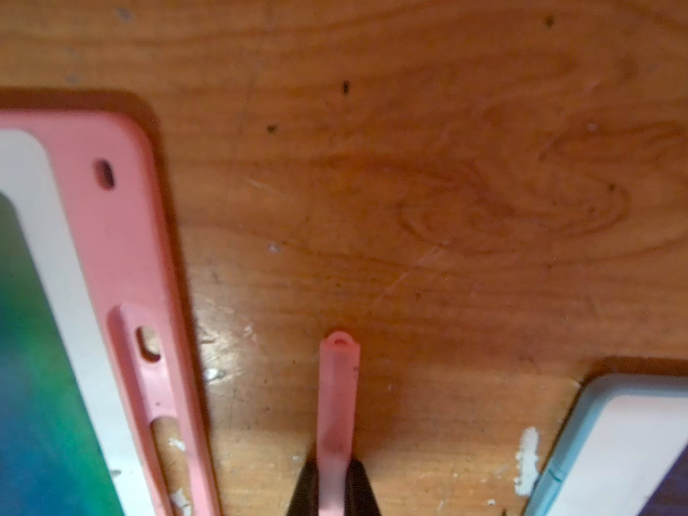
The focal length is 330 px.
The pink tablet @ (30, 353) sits 81 mm from the gripper's fingertips.
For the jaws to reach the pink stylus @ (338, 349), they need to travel 0 mm right, 43 mm up and 0 mm forward.
